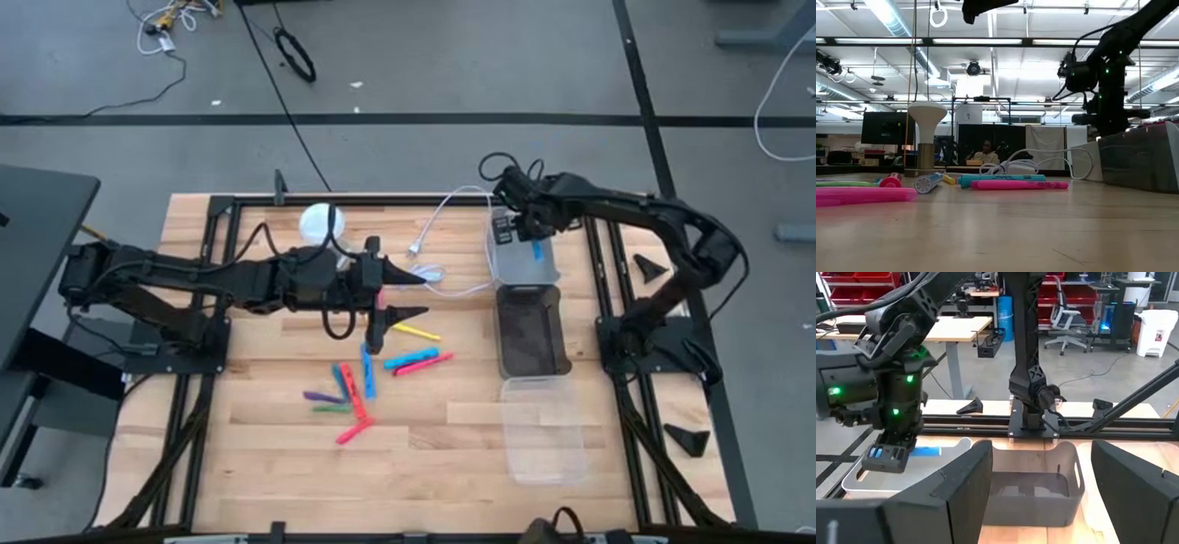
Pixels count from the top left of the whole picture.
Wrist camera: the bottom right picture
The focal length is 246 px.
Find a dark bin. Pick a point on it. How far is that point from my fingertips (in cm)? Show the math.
Where the fingertips would meet: pixel (1044, 452), depth ~ 11.0 cm
Dark bin: pixel (1032, 483), depth ~ 48.8 cm
Ahead = object depth - fingertip depth = 48.8 - 11.0 = 37.8 cm
Right of the fingertips ~ 0.9 cm
Down from the fingertips ~ 12.8 cm
Straight-line distance = sqrt(ahead**2 + right**2 + down**2) = sqrt(37.8**2 + 0.9**2 + 12.8**2) = 39.9 cm
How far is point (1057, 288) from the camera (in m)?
3.65
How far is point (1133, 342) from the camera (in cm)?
367.7
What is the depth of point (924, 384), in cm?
272.1
